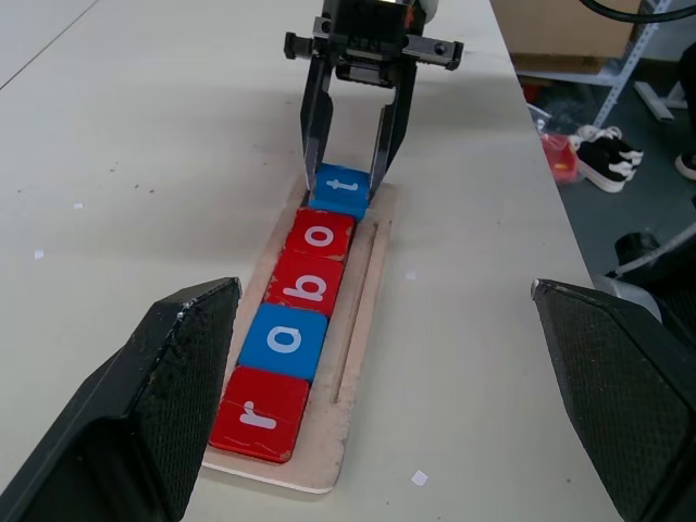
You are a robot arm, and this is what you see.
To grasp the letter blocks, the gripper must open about three centimetres.
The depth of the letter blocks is nineteen centimetres.
